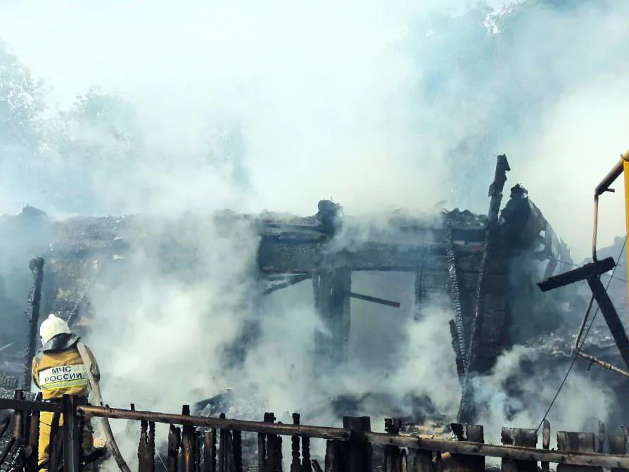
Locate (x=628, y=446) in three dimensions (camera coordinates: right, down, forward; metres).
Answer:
(2.03, 1.37, 3.94)

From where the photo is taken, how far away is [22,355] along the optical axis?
1668 centimetres

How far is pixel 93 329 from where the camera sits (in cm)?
1567

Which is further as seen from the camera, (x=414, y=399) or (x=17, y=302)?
(x=17, y=302)

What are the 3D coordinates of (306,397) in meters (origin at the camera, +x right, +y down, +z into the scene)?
(-0.19, 3.66, 13.38)

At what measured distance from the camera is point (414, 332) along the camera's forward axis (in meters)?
15.3

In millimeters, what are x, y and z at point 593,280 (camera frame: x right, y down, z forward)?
(3037, 490, 6685)

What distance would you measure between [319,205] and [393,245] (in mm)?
2073

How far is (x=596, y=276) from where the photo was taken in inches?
262

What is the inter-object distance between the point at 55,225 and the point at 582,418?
14.1 m

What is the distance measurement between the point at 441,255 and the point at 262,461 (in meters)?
10.8

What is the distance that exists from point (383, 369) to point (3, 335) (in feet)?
36.7

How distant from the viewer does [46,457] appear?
18.0 feet

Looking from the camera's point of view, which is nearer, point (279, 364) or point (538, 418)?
point (538, 418)

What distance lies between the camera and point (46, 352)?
21.1ft

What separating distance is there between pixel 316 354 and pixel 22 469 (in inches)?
389

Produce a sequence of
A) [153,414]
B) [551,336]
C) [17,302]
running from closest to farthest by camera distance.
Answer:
[153,414], [551,336], [17,302]

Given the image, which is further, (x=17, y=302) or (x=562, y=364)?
(x=17, y=302)

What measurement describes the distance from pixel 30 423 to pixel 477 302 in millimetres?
11229

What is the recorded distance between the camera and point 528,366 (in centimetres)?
1326

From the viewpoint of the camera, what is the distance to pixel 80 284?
15963mm

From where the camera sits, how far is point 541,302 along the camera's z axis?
15.2 metres

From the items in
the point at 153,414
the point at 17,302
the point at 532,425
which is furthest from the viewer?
the point at 17,302
